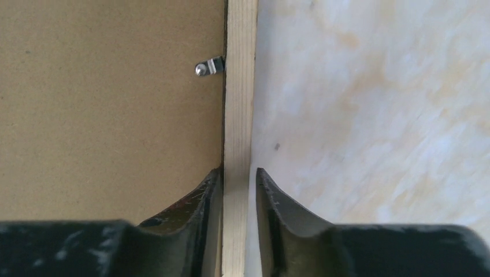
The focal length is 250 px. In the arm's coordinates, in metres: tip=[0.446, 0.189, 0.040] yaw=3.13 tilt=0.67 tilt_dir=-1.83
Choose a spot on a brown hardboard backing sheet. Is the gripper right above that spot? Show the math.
Brown hardboard backing sheet: pixel (111, 112)
Going straight down, the gripper lands at: (238, 174)
Error right in the image ≈ -0.069 m
Error up in the image ≈ 0.037 m
Image right, in the arm's axes = (cos(yaw), sin(yaw)) = (cos(3.13), sin(3.13)) = (-1.000, 0.012)
Image up, in the arm's axes = (-sin(yaw), cos(yaw)) = (-0.012, -1.000)
Move = error right · image right + error up · image up = -0.069 · (-1.000, 0.012) + 0.037 · (-0.012, -1.000) = (0.069, -0.038) m
New position = tip + move = (0.446, 0.189) + (0.069, -0.038) = (0.515, 0.151) m
Length of the move = √(0.069² + (-0.038)²) = 0.079 m
Lined up (within 0.02 m)? 0.079 ≥ 0.02, so no
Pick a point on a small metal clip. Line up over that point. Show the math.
Small metal clip: pixel (211, 66)
Going straight down, the gripper lands at: (238, 174)
Error right in the image ≈ -0.015 m
Error up in the image ≈ 0.062 m
Image right, in the arm's axes = (cos(yaw), sin(yaw)) = (cos(3.13), sin(3.13)) = (-1.000, 0.012)
Image up, in the arm's axes = (-sin(yaw), cos(yaw)) = (-0.012, -1.000)
Move = error right · image right + error up · image up = -0.015 · (-1.000, 0.012) + 0.062 · (-0.012, -1.000) = (0.014, -0.062) m
New position = tip + move = (0.446, 0.189) + (0.014, -0.062) = (0.460, 0.127) m
Length of the move = √(0.014² + (-0.062)²) = 0.064 m
Lined up to begin with (within 0.02 m)? 0.064 ≥ 0.02, so no
